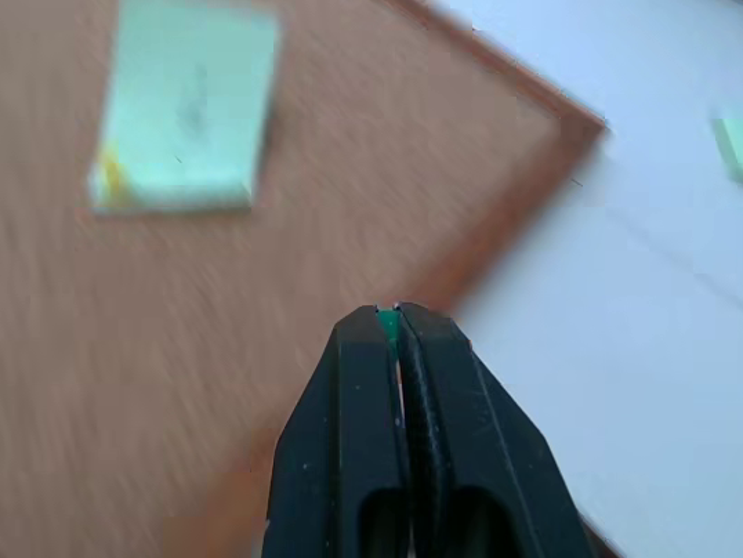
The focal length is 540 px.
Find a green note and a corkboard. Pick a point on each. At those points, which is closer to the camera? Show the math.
Green note: at (194, 53), depth ≈ 17.0 cm
Corkboard: at (93, 362), depth ≈ 14.3 cm
Compare the depths: 14.3 < 17.0
Closer: corkboard
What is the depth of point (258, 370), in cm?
15.3
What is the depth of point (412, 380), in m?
0.08
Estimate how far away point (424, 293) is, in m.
0.18
